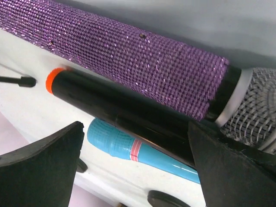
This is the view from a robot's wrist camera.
Say the depth of the surface at (7, 50). In mm, please.
~254 mm

How far would I have to move to get from the surface at (72, 177) to the surface at (163, 14) in a straight line in mm?
~124 mm

Tell me the distance between the black mic at (125, 110) and the blue mic at (133, 147). In mm, please.
~55 mm

From where this photo was taken, how far away is the surface at (72, 177) in mm?
~125 mm

